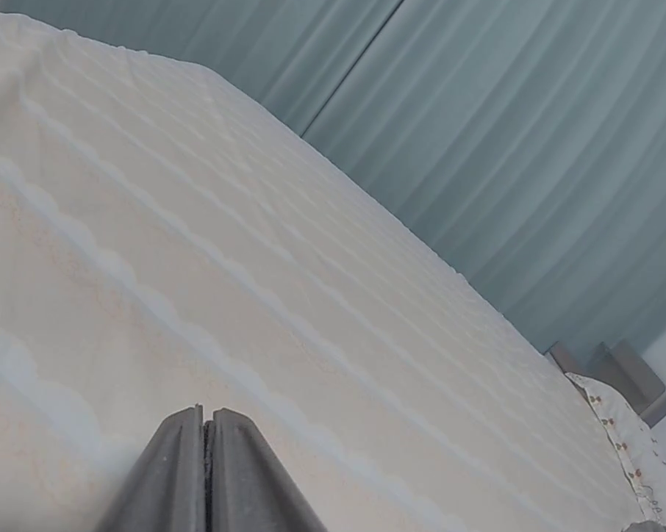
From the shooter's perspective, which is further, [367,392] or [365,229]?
[365,229]

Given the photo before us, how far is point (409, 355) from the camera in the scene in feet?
1.230

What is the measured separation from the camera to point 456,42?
1154 mm

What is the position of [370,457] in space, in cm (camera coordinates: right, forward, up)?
(2.6, 21.8, -11.0)

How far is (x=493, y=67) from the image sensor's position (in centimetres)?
117.8

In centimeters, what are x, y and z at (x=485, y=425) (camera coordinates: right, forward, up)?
(16.4, 39.2, -16.3)

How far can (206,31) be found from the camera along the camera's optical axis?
1.165 metres

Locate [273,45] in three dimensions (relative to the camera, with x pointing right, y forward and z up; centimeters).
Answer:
(-17.0, 117.9, 75.2)

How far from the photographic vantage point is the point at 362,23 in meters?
1.148

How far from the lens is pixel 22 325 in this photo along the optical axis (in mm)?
111

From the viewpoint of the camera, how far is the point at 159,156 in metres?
0.305

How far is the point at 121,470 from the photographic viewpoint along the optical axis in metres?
0.108

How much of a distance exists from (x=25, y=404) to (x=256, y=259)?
209 mm

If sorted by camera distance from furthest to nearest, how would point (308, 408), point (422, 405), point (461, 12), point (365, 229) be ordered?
point (461, 12) > point (365, 229) > point (422, 405) > point (308, 408)

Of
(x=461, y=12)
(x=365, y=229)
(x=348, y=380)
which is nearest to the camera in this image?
(x=348, y=380)

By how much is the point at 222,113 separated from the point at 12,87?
43.7 cm

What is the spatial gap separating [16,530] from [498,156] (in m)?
1.443

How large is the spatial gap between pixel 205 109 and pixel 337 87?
78.1 cm

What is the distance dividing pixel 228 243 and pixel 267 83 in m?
1.130

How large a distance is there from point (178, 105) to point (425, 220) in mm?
1036

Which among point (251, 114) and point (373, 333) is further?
point (251, 114)

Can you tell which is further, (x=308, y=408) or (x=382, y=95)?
(x=382, y=95)

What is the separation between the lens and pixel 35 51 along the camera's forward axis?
26.9cm
